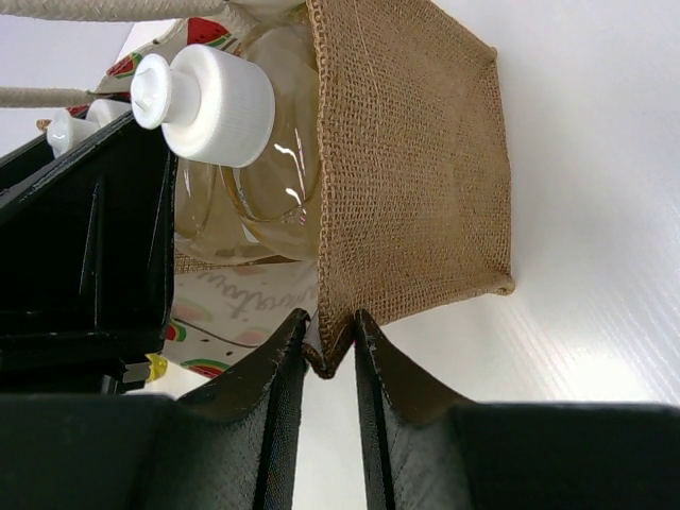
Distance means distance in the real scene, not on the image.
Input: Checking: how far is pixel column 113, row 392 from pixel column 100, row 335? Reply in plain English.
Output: A string stretched from pixel column 113, row 392 to pixel column 100, row 335 would measure 2.1 centimeters.
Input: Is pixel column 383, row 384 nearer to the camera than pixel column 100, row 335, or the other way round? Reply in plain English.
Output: Depth-wise, of pixel column 100, row 335 and pixel column 383, row 384, the nearer is pixel column 383, row 384.
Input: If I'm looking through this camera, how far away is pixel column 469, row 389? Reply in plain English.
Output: From where the picture was taken, pixel column 469, row 389 is about 24.9 centimeters away.
